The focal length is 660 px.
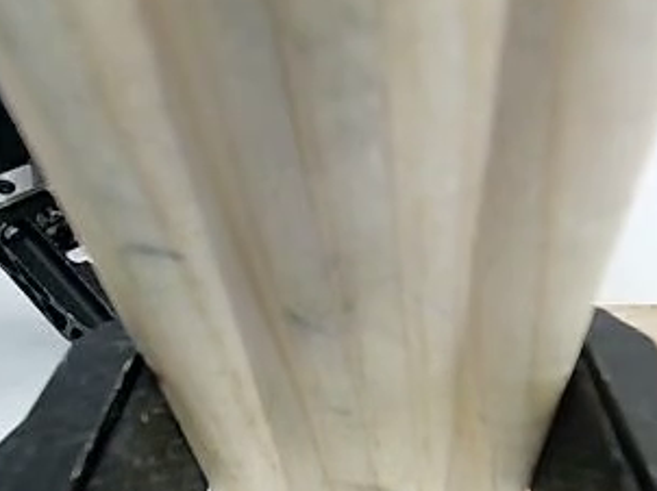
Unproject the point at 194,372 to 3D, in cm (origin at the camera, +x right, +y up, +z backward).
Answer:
(-1.3, -1.3, -6.8)

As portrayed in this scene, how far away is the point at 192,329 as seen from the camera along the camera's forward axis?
0.208ft

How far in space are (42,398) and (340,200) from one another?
3.8cm

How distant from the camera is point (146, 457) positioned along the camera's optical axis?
2.72 inches

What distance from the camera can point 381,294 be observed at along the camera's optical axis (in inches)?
2.31

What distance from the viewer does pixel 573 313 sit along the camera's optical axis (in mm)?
61

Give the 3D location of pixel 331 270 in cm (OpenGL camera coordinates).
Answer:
(0.0, -0.2, -5.8)

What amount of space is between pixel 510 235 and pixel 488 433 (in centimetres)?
2.7

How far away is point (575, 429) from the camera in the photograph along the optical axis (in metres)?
0.067

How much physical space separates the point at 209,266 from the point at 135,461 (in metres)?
0.023

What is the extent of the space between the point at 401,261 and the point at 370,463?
0.098 ft

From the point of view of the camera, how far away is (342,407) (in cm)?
6.8

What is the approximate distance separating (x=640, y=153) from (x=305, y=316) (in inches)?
1.26

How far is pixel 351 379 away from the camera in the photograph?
6.5 cm

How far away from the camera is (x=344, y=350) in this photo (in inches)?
2.48

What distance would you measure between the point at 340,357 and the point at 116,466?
0.023 metres

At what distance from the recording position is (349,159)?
0.052m

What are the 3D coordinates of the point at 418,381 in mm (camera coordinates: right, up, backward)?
(9, -14, -65)
